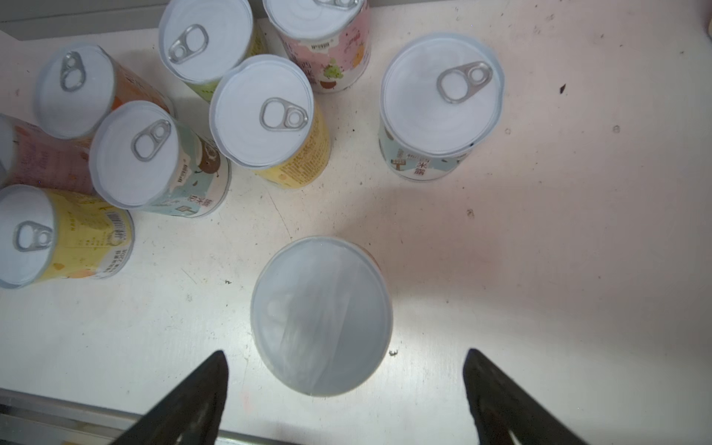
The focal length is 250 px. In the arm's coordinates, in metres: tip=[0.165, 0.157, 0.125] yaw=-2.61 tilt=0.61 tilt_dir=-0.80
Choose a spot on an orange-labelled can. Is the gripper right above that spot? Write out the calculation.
Orange-labelled can: pixel (322, 315)
Where the gripper would land: (348, 338)
Gap right in the picture ≈ -0.014 m
Gap up in the picture ≈ 0.009 m
Picture right, in the arm's axes = (cos(yaw), sin(yaw)) = (cos(-2.61), sin(-2.61)) = (-0.862, -0.507)
Picture up, in the arm's axes = (-sin(yaw), cos(yaw)) = (0.507, -0.862)
Move = gap right · picture right + gap up · picture up = -0.014 · (-0.862, -0.507) + 0.009 · (0.507, -0.862) = (0.017, -0.001) m
Goal = tip + move = (0.165, 0.157) + (0.017, -0.001) = (0.182, 0.156) m
Length of the move = √(0.017² + (-0.001)²) = 0.017 m
Lined up (within 0.02 m)? 0.017 < 0.02, so yes
